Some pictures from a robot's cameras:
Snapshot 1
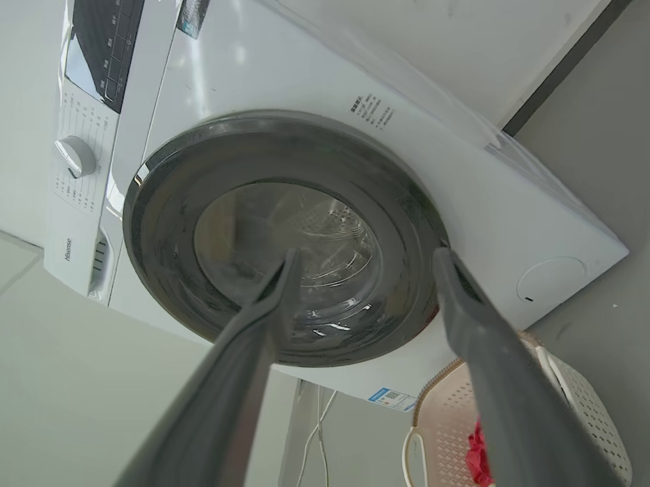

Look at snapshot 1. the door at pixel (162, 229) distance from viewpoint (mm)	505
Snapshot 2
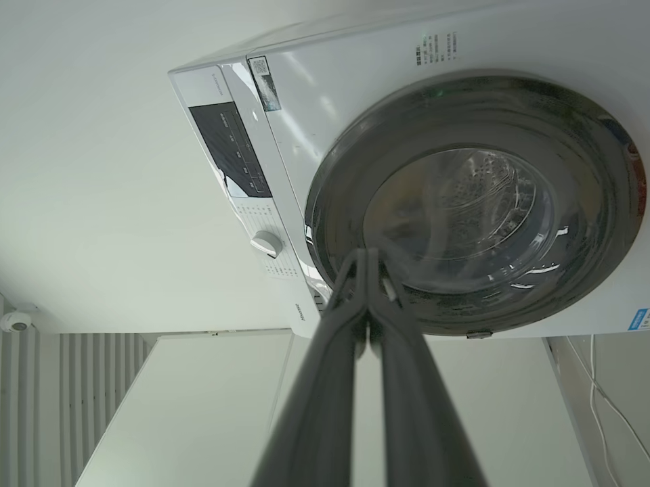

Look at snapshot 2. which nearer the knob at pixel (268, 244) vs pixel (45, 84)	knob at pixel (268, 244)
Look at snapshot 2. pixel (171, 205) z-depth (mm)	1364
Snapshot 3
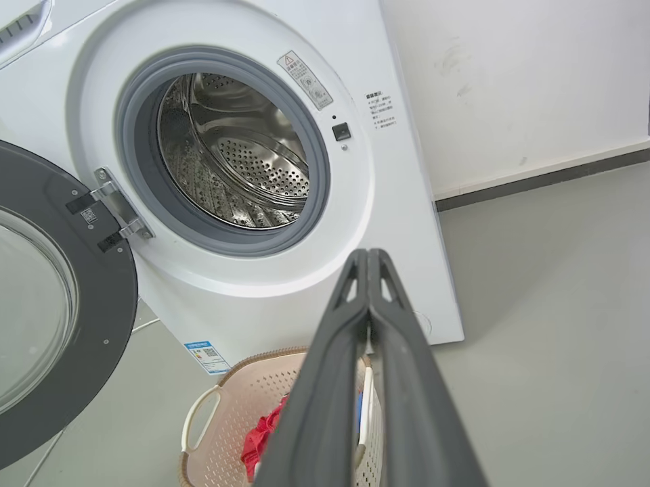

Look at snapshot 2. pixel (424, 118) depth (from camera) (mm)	384
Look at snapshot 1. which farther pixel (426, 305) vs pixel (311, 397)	pixel (311, 397)
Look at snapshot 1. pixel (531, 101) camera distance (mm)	893
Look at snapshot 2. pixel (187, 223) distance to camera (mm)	1413
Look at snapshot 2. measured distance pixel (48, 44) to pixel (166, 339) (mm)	1491
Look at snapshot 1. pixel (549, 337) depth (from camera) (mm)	583
